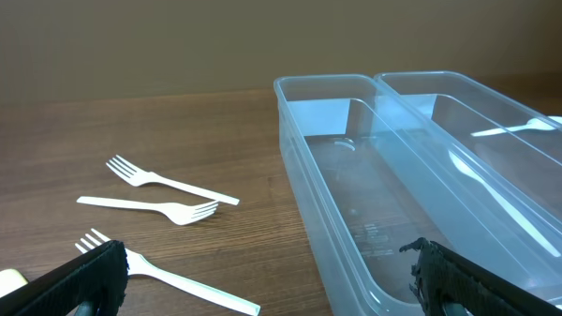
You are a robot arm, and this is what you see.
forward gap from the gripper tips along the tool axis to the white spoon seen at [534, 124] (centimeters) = 23.0
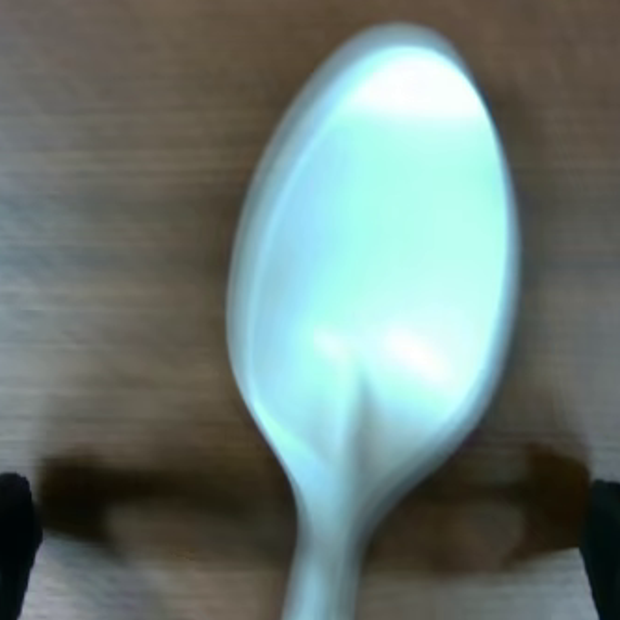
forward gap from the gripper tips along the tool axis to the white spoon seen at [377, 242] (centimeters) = 1.3
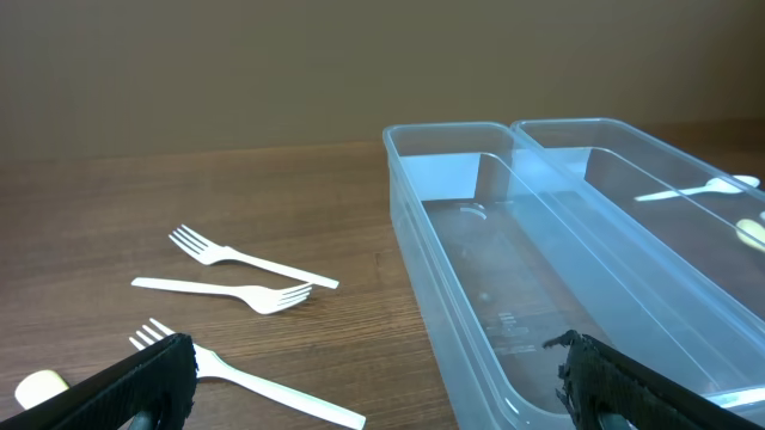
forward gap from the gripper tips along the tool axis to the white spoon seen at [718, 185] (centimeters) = 22.6
